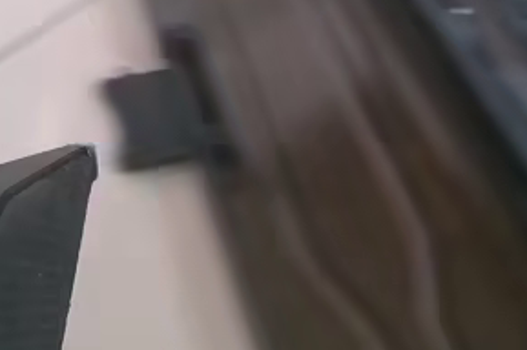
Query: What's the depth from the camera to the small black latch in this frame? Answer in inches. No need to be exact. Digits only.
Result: 8
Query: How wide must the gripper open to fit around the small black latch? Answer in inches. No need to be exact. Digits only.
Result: 1
